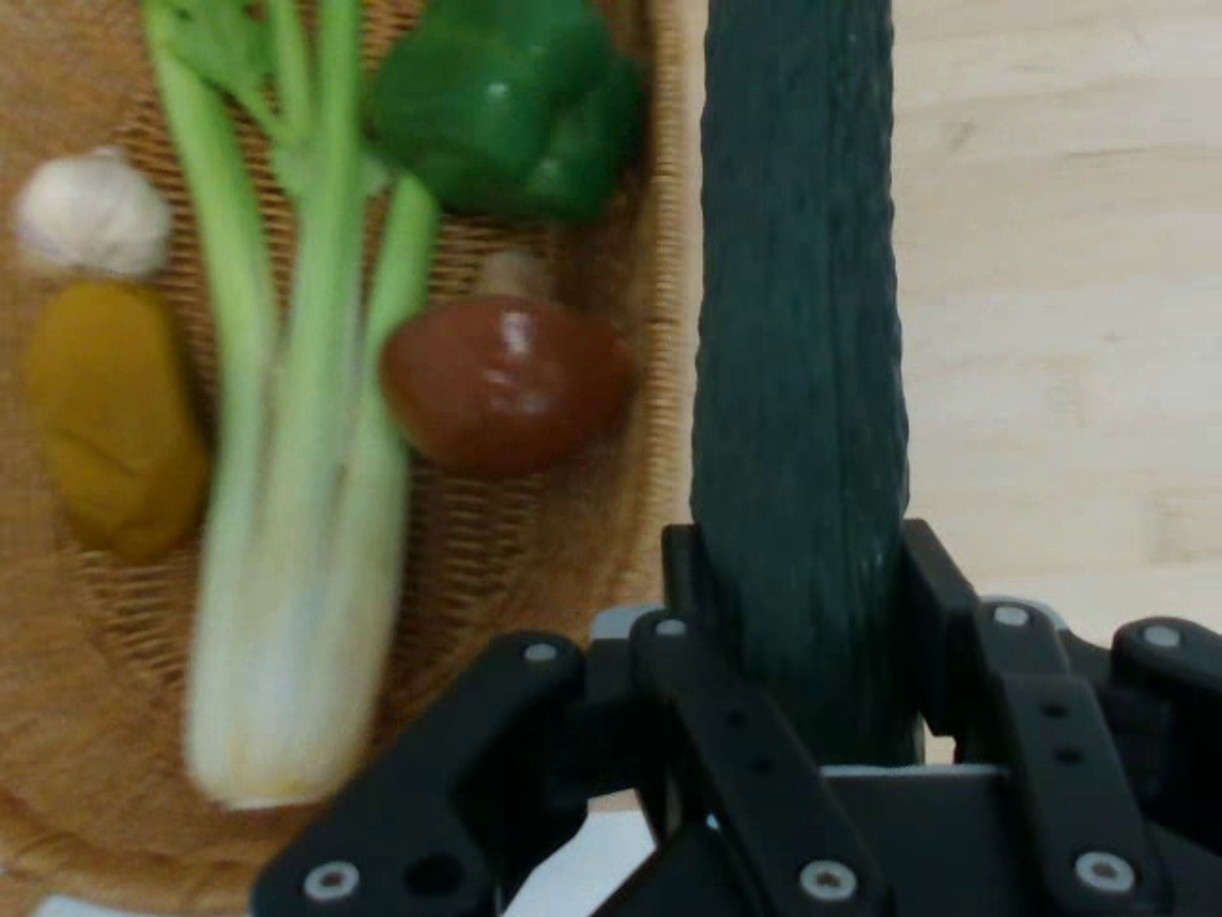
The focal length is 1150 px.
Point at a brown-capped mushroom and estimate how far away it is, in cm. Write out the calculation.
Location: (499, 377)
Edges: (382, 386), (631, 386)
Apparent span = 631 − 382 = 249 px
Real span ≈ 7.5 cm
Depth = focal length × real span ÷ apparent span = 1150 × 7.5 ÷ 249 = 34.6 cm
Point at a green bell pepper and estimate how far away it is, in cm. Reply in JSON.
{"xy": [506, 98], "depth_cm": 33.0}
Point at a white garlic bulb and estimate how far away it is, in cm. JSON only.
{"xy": [86, 216], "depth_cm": 38.5}
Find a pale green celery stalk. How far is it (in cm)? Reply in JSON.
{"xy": [289, 497], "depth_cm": 36.2}
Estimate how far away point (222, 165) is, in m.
0.408
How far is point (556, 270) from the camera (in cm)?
40.6
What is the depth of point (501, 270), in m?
0.383
